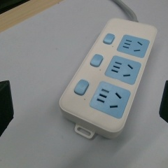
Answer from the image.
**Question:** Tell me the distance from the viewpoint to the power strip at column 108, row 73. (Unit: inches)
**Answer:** 7.0 inches

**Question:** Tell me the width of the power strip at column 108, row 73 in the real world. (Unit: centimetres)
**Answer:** 7.1 centimetres

